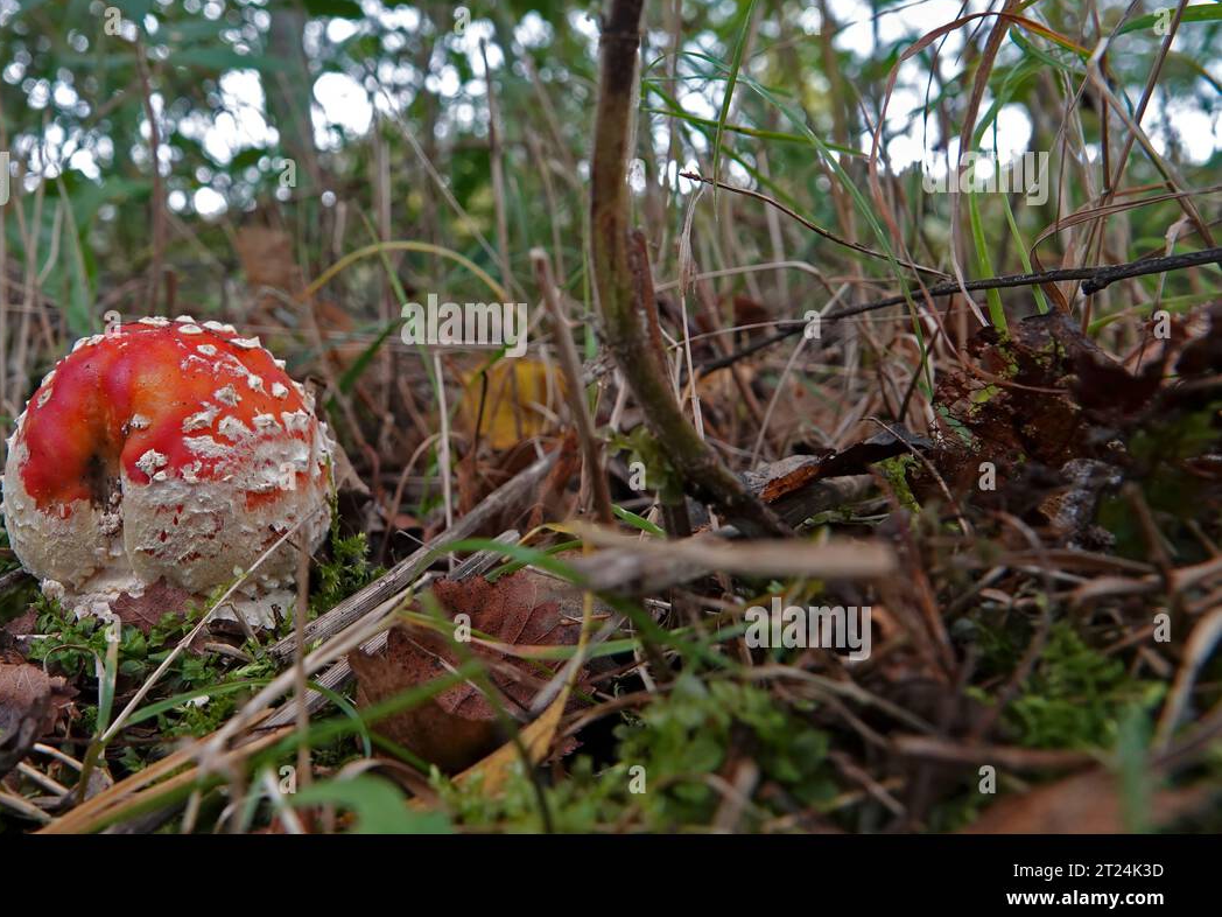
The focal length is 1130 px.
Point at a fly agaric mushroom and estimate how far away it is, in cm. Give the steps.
Location: (169, 468)
Opposite edges: (5, 480), (329, 459)
Apparent size = sqrt((329 - 5)**2 + (480 - 459)**2) = 325 px
Actual size ~ 6.1 cm
Distance from the camera = focal length * actual size / apparent size = 1130 * 6.1 / 325 = 21.2 cm
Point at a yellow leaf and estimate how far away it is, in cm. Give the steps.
Location: (510, 401)
Opposite edges: (458, 426), (563, 377)
Apparent size = sqrt((563 - 458)**2 + (426 - 377)**2) = 116 px
Actual size ~ 3.0 cm
Distance from the camera = focal length * actual size / apparent size = 1130 * 3.0 / 116 = 29.2 cm
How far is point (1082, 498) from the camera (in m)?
0.156
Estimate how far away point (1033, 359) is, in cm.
17.1
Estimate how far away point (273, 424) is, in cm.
21.1
